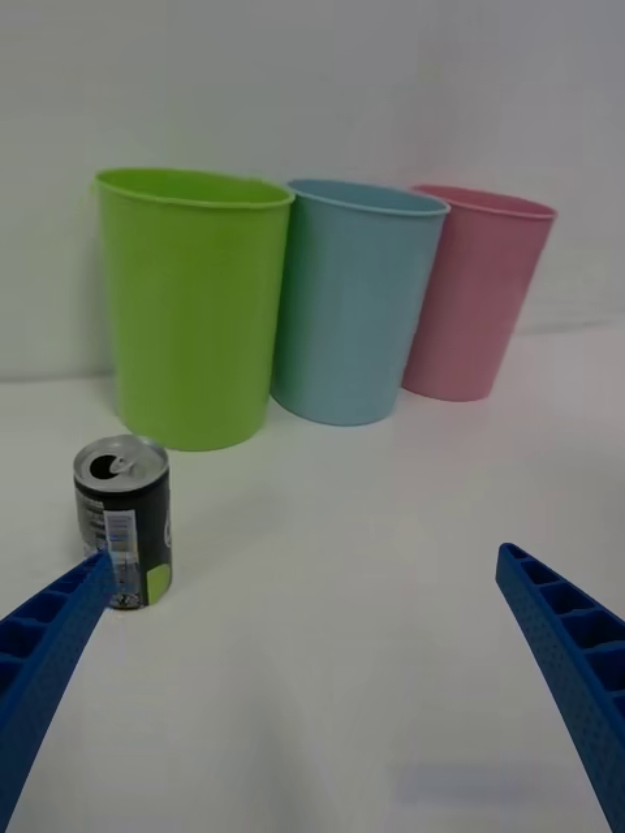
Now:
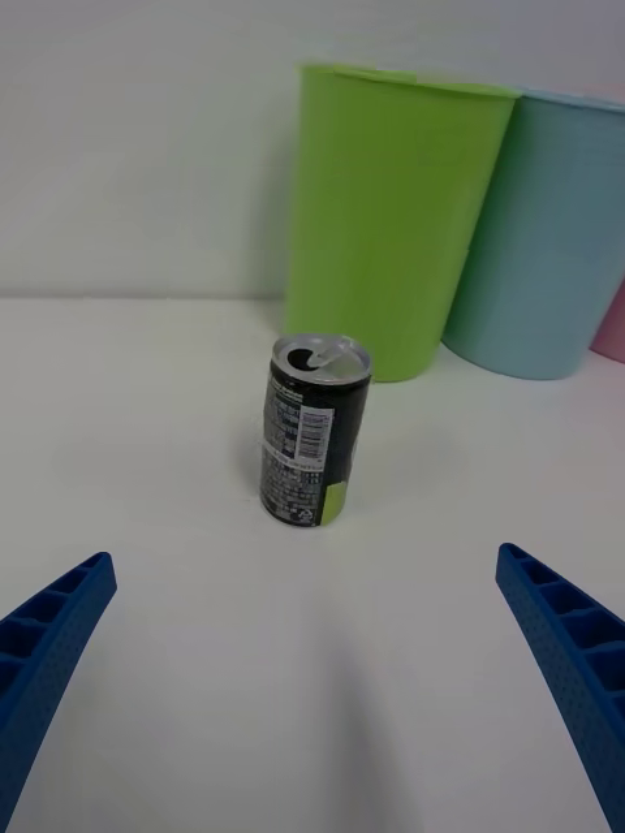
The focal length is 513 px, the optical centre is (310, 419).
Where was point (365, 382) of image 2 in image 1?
[163, 478]
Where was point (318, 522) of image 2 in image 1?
[146, 603]
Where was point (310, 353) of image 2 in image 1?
[112, 458]
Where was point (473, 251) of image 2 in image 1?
[284, 320]
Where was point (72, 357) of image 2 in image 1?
out of view
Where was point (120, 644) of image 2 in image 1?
out of view
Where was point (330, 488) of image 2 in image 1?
[150, 573]
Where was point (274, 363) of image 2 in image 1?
[75, 477]
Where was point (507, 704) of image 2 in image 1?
[306, 739]
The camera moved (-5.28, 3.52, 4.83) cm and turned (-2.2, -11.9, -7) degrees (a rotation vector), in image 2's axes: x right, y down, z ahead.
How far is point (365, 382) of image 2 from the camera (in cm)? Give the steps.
In image 1: (163, 478)
Lens distortion: small
With the camera's turn undone = (163, 478) rotated by (2.2, 11.9, 7) degrees = (269, 445)
Shift in x = 269 − 365 = -96 px
Pixels from centre = 269 − 310 = -41 px
Depth = (focal length × move right − pixels from centre × move ahead) ÷ shift = (513 × (-5.28) − (-41) × 4.83) ÷ (-96) = (-2708.64 − (-198.03)) ÷ (-96) = -2510.61 ÷ (-96) = 26.2 cm
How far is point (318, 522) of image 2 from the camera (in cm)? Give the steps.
In image 1: (146, 603)
Lens distortion: small
With the camera's turn undone = (146, 603) rotated by (2.2, 11.9, 7) degrees = (240, 559)
Shift in x = 240 − 318 = -78 px
Pixels from centre = 240 − 310 = -70 px
Depth = (focal length × move right − pixels from centre × move ahead) ÷ shift = (513 × (-5.28) − (-70) × 4.83) ÷ (-78) = (-2708.64 − (-338.1)) ÷ (-78) = -2370.54 ÷ (-78) = 30.4 cm
